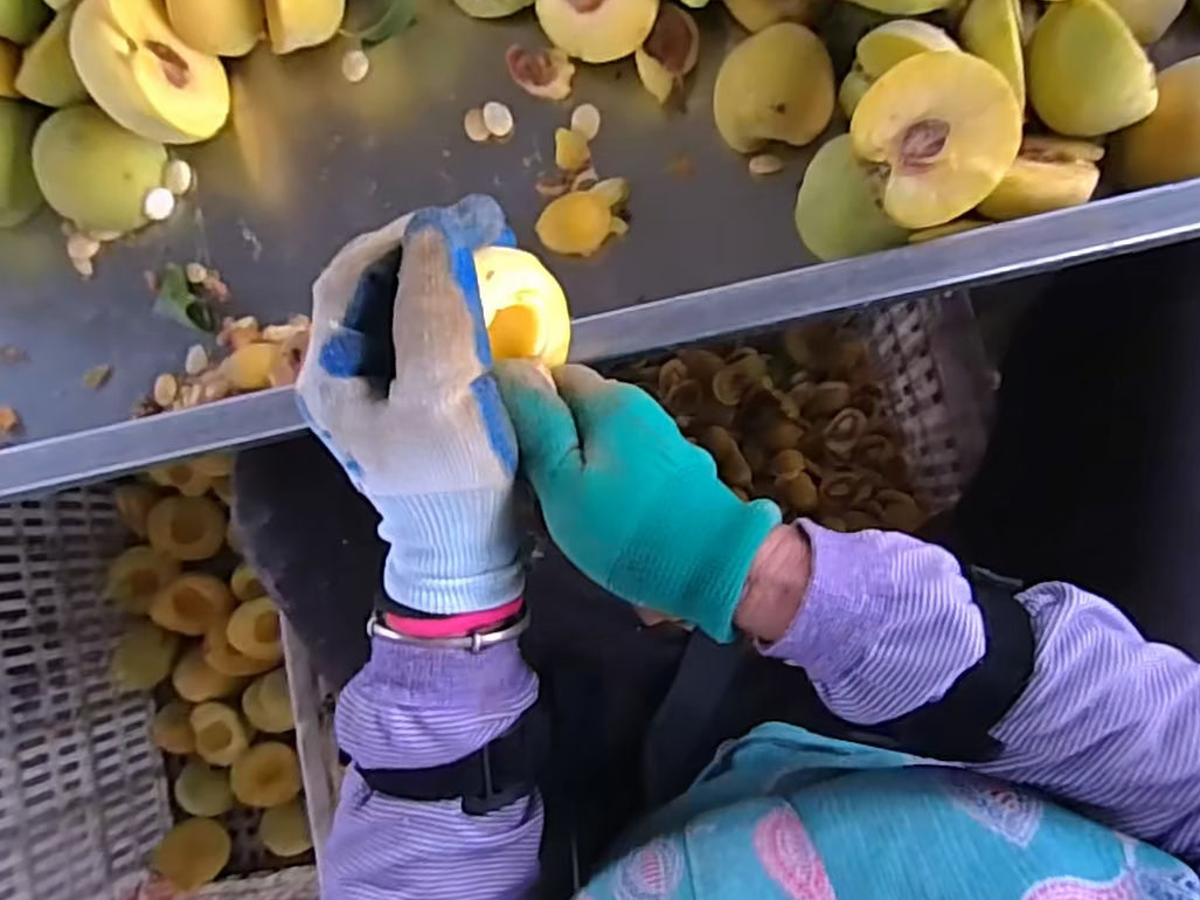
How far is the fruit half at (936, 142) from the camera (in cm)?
33.4
